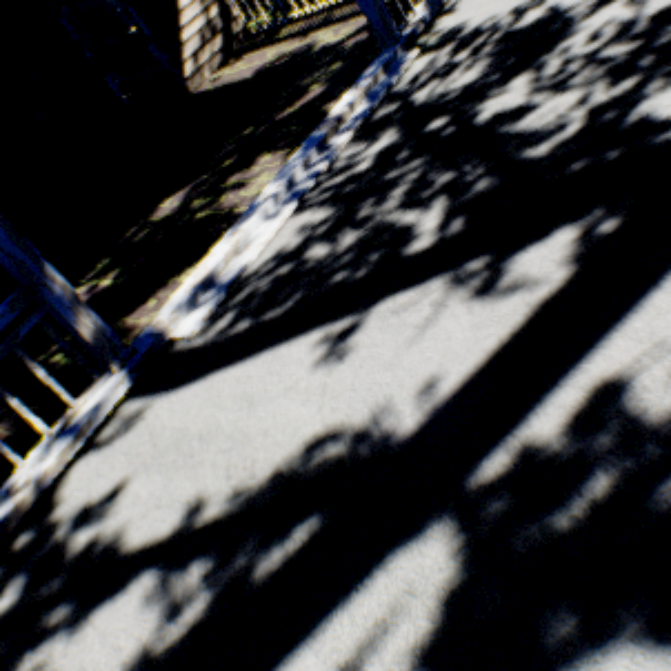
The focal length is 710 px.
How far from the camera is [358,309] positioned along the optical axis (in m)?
5.11

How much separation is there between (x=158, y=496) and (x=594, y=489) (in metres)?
2.79

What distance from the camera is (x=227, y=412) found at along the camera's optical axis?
511cm

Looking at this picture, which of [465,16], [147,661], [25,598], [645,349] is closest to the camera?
[645,349]

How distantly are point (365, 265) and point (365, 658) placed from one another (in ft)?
9.30

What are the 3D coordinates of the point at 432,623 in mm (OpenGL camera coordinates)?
(420, -1172, -3292)

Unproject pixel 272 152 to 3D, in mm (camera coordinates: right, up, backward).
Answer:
(-722, 2114, -7895)

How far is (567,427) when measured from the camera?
11.6 ft

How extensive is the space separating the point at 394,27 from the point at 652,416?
637 cm

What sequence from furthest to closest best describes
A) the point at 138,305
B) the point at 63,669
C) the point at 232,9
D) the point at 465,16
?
the point at 232,9, the point at 465,16, the point at 138,305, the point at 63,669

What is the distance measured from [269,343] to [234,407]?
0.57 m

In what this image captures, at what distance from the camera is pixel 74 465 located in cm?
567

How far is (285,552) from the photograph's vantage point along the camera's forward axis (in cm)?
400

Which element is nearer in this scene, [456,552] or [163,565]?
[456,552]

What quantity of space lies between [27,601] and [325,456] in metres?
2.10

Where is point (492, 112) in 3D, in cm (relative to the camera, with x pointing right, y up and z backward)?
(142, 203, -611)

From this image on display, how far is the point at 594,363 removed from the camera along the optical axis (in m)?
3.70

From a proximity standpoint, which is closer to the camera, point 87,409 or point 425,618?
point 425,618

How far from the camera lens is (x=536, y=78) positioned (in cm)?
611

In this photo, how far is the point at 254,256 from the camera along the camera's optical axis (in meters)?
6.35

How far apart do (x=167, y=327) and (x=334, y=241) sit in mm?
1547

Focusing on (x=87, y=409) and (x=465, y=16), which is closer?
(x=87, y=409)

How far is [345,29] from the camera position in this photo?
9989 mm
